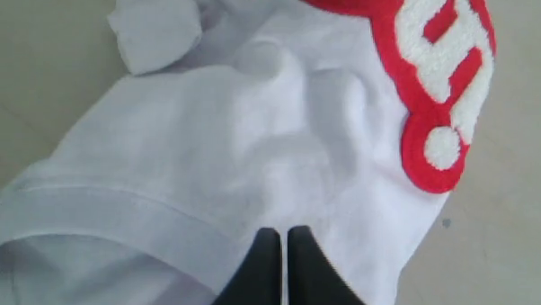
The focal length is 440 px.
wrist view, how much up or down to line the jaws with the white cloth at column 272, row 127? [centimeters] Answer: Approximately 2.1 cm up.
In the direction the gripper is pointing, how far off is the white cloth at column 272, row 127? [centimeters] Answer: Around 5.3 cm forward.
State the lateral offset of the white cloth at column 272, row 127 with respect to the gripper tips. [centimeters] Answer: Roughly 0.6 cm to the left.
